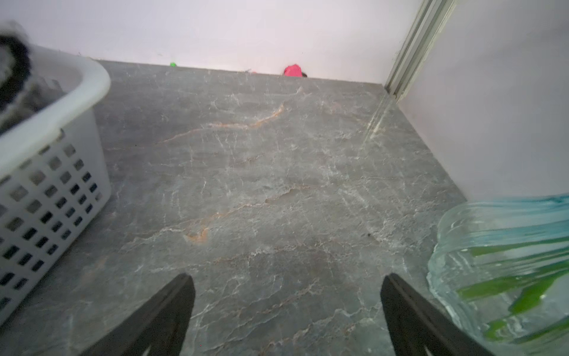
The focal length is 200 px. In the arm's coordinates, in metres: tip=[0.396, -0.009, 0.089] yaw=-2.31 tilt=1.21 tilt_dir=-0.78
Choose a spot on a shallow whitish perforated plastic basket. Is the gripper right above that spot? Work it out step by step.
Shallow whitish perforated plastic basket: pixel (54, 176)
Spot straight below the gripper: (279, 319)
Offset right in the image ≈ -0.146 m
Offset up in the image ≈ 0.055 m
Image right, in the arm's axes = (cos(yaw), sin(yaw)) = (cos(-2.31), sin(-2.31)) = (-0.674, -0.739)
Image up, in the arm's axes = (-sin(yaw), cos(yaw)) = (0.739, -0.674)
Move = offset right × image right + offset up × image up = -0.146 × (-0.674, -0.739) + 0.055 × (0.739, -0.674) = (0.139, 0.071) m
Goal = tip + move = (0.396, -0.009) + (0.139, 0.071) = (0.535, 0.062) m
Distance to move = √(0.139² + 0.071²) = 0.156 m
Lined up (within 0.02 m)? 0.156 ≥ 0.02, so no
